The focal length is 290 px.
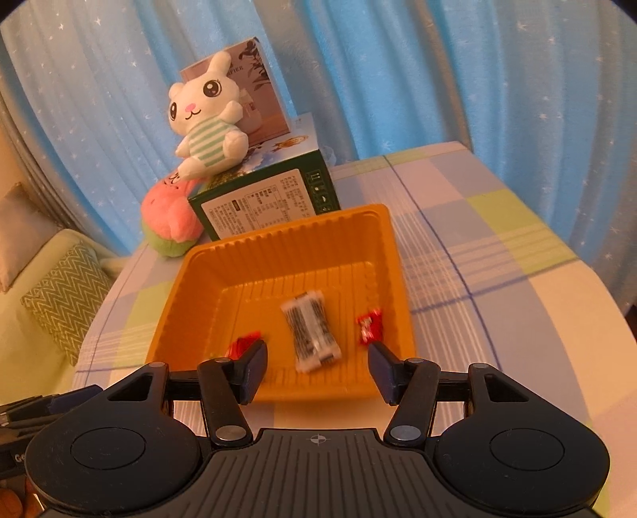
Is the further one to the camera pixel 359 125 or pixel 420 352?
pixel 359 125

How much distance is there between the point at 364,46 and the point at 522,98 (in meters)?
0.373

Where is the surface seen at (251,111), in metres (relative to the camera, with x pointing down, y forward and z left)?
(-0.270, 0.432, 0.109)

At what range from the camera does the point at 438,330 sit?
0.277 metres

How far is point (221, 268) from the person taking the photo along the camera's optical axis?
393 mm

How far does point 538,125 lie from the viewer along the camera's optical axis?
47.1 cm

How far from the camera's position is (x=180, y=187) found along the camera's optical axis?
19.43 inches

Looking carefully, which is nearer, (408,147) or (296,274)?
(296,274)

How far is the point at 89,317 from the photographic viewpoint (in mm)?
947

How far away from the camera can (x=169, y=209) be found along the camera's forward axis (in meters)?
0.470

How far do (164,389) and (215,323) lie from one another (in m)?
0.318

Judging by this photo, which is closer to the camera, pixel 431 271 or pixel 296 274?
pixel 431 271

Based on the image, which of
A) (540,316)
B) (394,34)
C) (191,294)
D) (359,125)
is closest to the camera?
(540,316)

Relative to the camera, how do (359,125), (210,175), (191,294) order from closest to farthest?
(191,294) → (210,175) → (359,125)

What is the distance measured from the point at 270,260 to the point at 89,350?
0.403 m

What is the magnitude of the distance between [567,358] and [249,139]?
0.538 meters

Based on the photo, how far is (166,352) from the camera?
29.6cm

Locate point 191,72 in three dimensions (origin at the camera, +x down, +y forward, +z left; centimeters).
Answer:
(-32.8, 37.1, 20.5)

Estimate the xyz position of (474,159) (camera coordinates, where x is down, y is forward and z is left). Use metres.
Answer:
(-0.214, 0.471, -0.291)

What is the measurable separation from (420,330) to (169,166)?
0.848m

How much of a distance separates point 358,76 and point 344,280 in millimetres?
505

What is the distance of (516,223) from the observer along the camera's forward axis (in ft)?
1.095

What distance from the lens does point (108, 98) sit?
0.649 m
